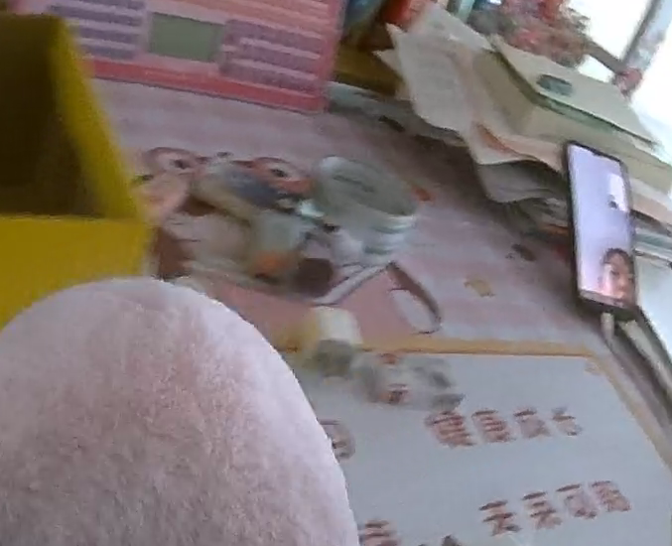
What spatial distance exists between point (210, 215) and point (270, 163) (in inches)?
4.91

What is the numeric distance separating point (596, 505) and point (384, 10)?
0.60m

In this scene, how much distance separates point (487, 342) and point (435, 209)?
7.22 inches

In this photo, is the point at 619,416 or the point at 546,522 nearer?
the point at 546,522

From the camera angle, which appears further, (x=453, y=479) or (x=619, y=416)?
(x=619, y=416)

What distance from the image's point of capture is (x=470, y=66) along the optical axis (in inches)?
30.24

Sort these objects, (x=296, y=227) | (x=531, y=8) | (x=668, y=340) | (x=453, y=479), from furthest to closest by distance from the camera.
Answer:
(x=531, y=8) > (x=668, y=340) > (x=296, y=227) > (x=453, y=479)

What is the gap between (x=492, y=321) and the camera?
21.72 inches

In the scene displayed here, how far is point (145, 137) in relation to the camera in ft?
1.84

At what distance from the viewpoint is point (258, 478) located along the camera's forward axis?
9.8 cm

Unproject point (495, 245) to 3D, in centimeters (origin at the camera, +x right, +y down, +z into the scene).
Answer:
(14.6, -2.7, 66.7)

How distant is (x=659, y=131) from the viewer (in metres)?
1.25

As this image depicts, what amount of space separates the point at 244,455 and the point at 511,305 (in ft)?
1.68

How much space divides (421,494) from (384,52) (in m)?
0.53

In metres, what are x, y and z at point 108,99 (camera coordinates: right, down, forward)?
(-0.184, -0.149, 0.590)

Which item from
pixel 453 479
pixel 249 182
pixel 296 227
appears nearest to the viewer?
pixel 453 479

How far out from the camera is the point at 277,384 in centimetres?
10.8

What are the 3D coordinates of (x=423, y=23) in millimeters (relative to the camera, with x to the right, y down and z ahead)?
(111, -291, 834)

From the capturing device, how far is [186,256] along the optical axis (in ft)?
1.48

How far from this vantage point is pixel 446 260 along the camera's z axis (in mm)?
598

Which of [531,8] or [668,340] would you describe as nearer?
[668,340]

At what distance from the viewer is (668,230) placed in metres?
0.75

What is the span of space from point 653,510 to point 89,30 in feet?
1.92
